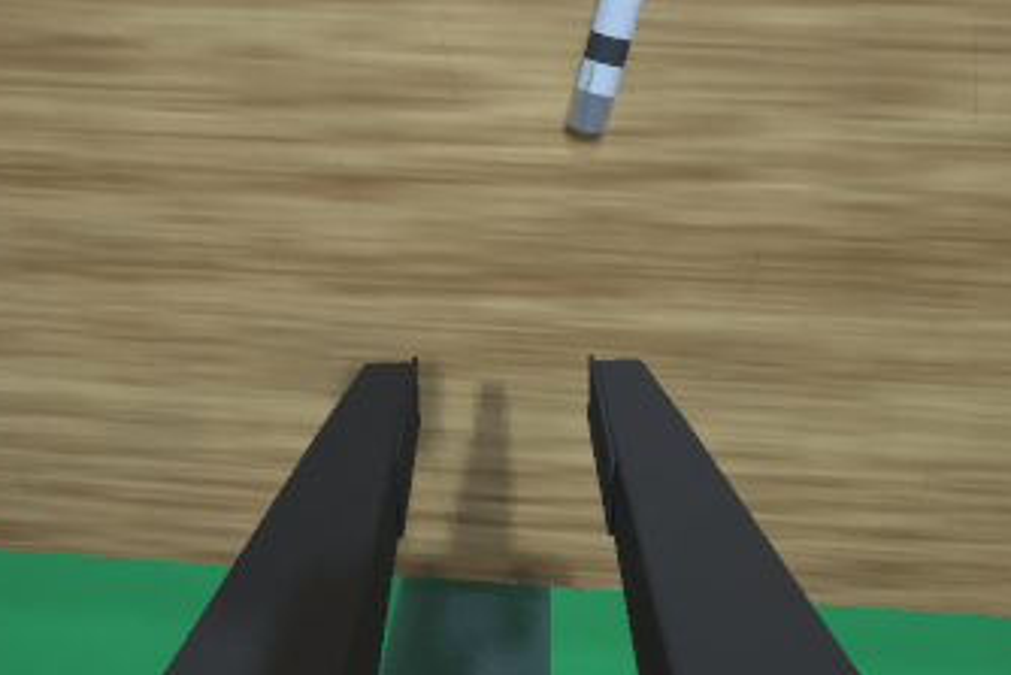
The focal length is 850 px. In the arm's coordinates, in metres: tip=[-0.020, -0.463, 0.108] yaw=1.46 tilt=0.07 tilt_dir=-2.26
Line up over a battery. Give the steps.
Battery: at (603, 55)
Going straight down, the gripper lands at: (528, 133)
Gap right in the image ≈ 0.026 m
Gap up in the image ≈ 0.029 m
Image right, in the arm's axes = (cos(yaw), sin(yaw)) = (cos(1.46), sin(1.46)) = (0.111, 0.994)
Image up, in the arm's axes = (-sin(yaw), cos(yaw)) = (-0.994, 0.111)
Move = gap right * image right + gap up * image up = 0.026 * (0.111, 0.994) + 0.029 * (-0.994, 0.111) = (-0.026, 0.029) m
New position = tip + move = (-0.020, -0.463) + (-0.026, 0.029) = (-0.046, -0.434) m
Length of the move = sqrt((-0.026)^2 + 0.029^2) = 0.039 m
Already lined up (within 0.02 m)? 0.039 >= 0.02, so no
